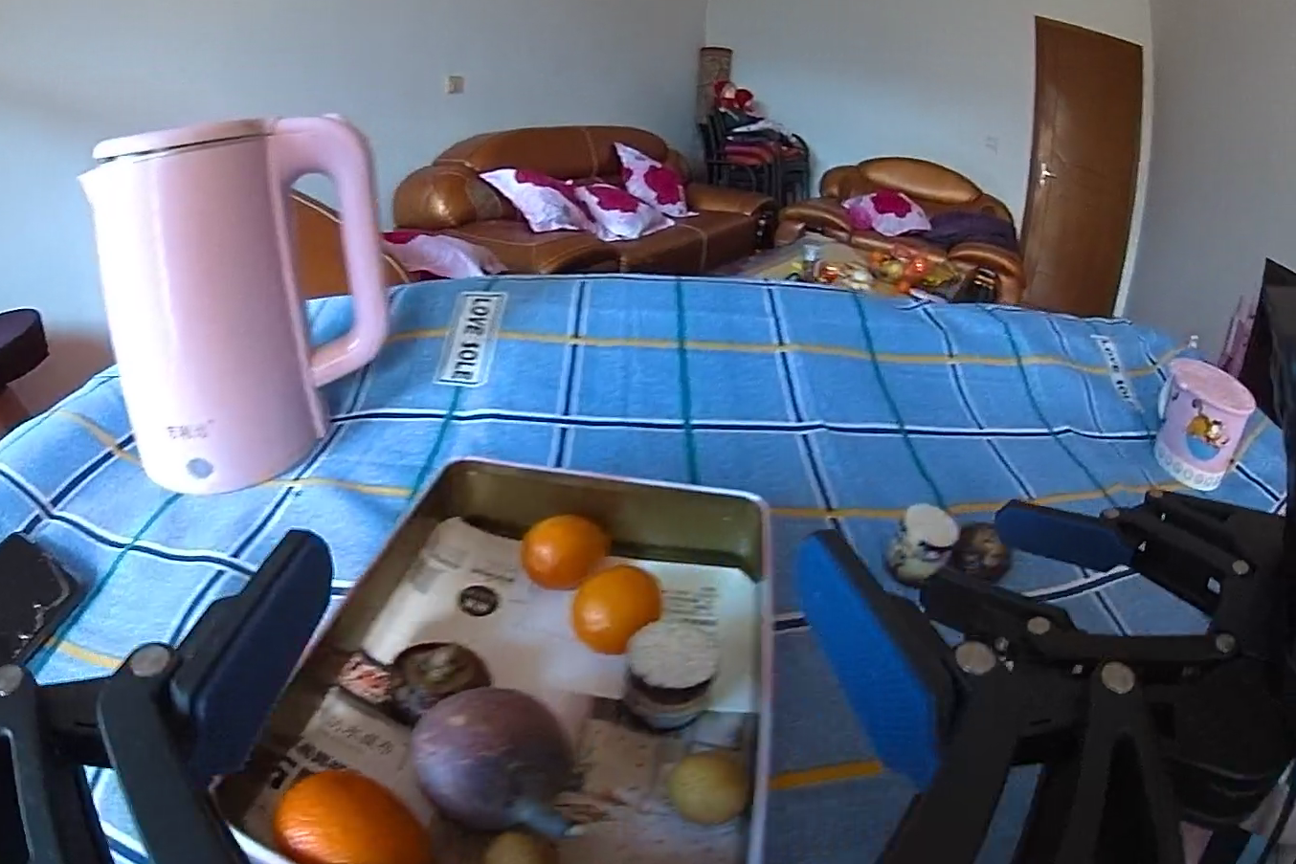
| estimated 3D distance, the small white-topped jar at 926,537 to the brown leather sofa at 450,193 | 234.6 centimeters |
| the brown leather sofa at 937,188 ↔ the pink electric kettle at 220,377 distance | 397.5 centimeters |
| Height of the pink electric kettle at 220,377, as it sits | 19.9 centimeters |
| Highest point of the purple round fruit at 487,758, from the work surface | 4.7 centimeters |
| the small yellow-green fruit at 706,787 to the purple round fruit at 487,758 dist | 6.8 centimeters |
